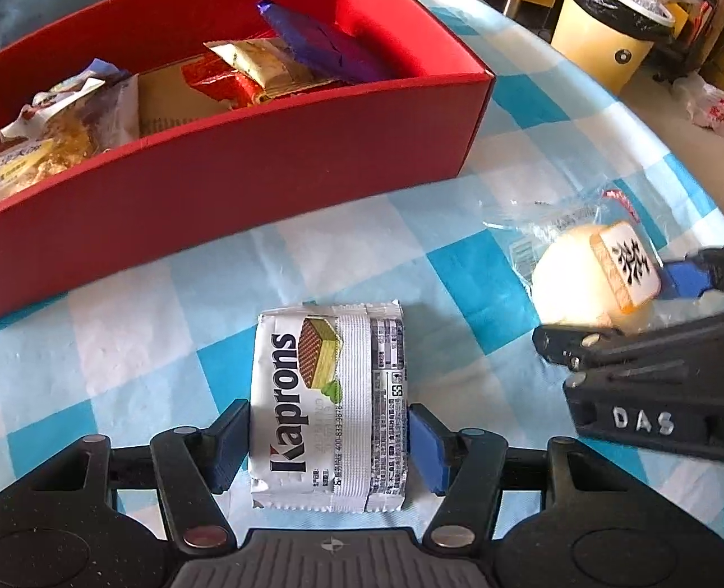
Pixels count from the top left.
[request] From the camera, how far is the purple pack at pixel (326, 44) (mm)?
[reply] Approx. 189 millimeters
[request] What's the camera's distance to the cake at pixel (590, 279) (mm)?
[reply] Approx. 151 millimeters
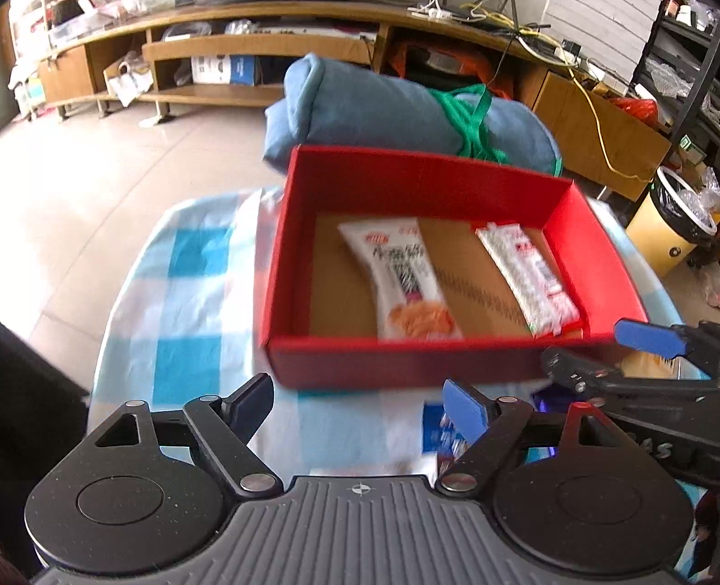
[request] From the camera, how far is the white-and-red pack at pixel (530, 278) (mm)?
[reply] Approx. 284 millimeters
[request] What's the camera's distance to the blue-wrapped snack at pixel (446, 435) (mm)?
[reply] Approx. 199 millimeters
